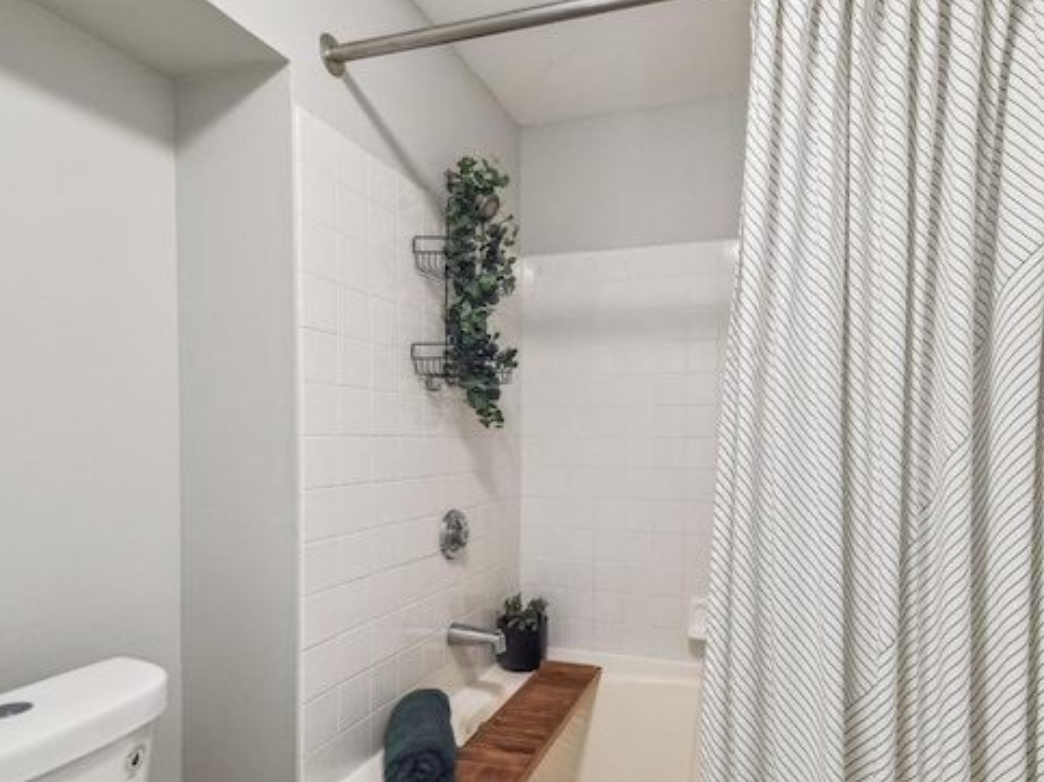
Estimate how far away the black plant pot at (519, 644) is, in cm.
191.0
